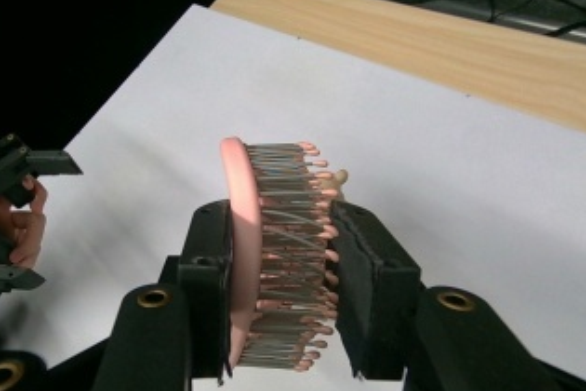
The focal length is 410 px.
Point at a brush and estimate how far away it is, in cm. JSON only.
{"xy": [281, 311], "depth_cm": 10.3}
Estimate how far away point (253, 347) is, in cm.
11.2
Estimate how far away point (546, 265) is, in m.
0.276
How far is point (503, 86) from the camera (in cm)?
36.7
